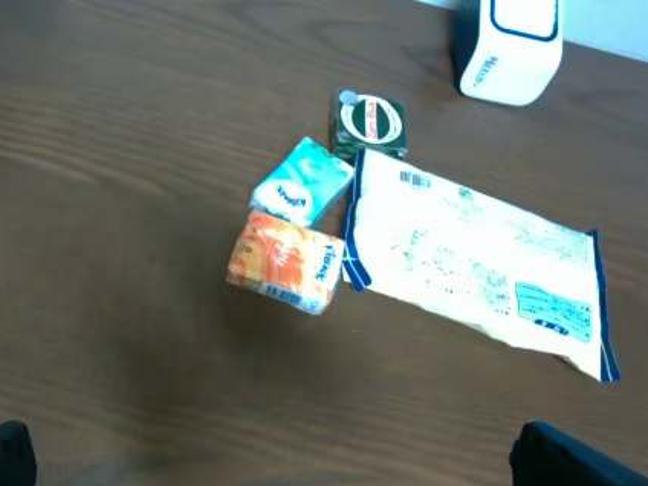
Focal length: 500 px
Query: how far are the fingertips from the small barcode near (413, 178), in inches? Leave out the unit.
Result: 12.9
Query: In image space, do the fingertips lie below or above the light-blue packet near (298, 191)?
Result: below
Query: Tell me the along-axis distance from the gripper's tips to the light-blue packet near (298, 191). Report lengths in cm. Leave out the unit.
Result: 28.9
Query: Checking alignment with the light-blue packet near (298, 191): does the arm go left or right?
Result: right
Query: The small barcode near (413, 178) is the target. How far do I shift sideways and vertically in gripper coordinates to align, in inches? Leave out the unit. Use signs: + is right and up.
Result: [4.4, -1.1]
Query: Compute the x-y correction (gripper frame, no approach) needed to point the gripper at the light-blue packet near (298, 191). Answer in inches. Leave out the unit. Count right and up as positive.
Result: [0.8, -1.4]
